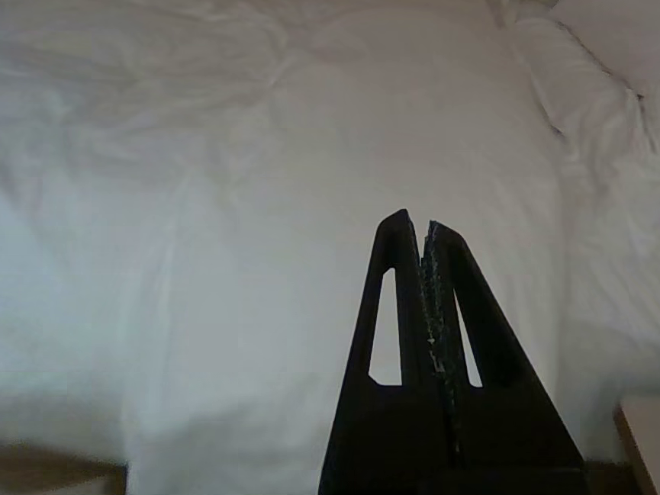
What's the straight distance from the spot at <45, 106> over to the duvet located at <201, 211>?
28.2 centimeters
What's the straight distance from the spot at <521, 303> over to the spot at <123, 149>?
43.1 centimeters
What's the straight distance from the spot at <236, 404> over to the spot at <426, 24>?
60.8 centimeters
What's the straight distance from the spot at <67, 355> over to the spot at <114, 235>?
11.5 centimeters
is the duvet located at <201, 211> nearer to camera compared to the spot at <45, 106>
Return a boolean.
true
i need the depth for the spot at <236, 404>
40.3 centimeters
